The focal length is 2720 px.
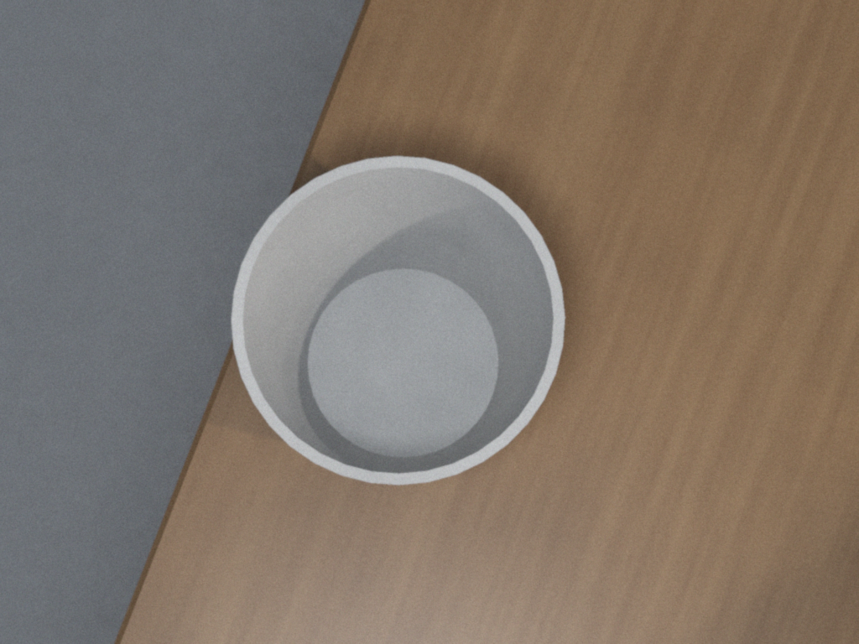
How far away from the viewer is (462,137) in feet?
2.68

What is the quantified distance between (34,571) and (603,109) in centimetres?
89.7

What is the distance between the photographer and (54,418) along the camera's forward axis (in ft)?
5.43

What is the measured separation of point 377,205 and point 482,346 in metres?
0.07

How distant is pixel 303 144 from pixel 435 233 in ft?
3.00

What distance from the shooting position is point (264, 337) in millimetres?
749

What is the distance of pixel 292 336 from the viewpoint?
782 millimetres

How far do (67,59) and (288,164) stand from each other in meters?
0.15

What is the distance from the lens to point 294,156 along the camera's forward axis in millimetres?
1680

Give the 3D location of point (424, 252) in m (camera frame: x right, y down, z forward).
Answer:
(-0.001, -0.020, 0.792)

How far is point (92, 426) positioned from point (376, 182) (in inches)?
36.90

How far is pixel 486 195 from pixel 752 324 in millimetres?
116

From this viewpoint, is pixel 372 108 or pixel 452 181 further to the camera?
pixel 372 108

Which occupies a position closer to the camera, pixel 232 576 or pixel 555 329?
pixel 555 329

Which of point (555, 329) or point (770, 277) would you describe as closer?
point (555, 329)

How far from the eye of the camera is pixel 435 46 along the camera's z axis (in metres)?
0.82

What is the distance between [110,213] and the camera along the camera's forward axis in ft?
5.50

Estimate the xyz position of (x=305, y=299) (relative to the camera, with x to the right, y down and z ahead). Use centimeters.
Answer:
(-3.6, -0.6, 78.4)

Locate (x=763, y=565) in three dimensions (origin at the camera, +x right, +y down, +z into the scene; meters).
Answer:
(0.098, 0.071, 0.795)

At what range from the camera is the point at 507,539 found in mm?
797

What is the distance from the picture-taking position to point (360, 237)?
2.548 ft
